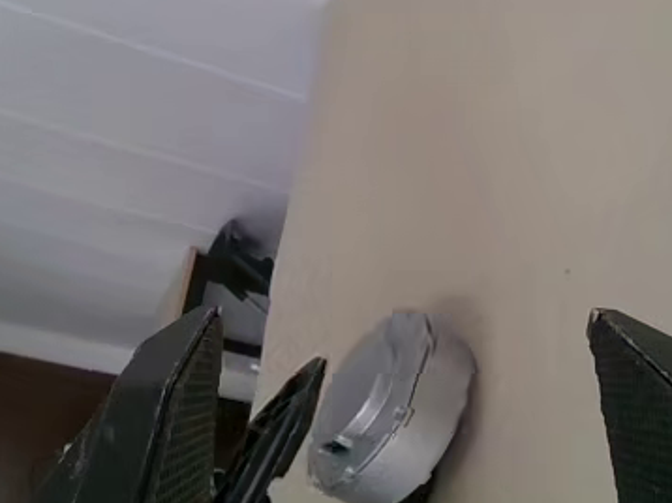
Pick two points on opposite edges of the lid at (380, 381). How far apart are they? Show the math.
Physical size ≈ 8.4 cm
Opposite edges: (312, 475), (427, 318)
Size in the image = sqrt((427 - 312)^2 + (475 - 318)^2) = 195 px
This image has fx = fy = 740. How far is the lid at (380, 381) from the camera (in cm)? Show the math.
Distance from the camera = focal length * physical size / size in the image = 740 * 8.4 / 195 = 31.9 cm
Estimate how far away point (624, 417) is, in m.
0.09
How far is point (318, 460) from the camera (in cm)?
31.9
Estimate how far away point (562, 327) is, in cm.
25.6
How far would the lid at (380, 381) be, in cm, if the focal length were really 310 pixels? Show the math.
Distance from the camera = focal length * physical size / size in the image = 310 * 8.4 / 195 = 13.4 cm
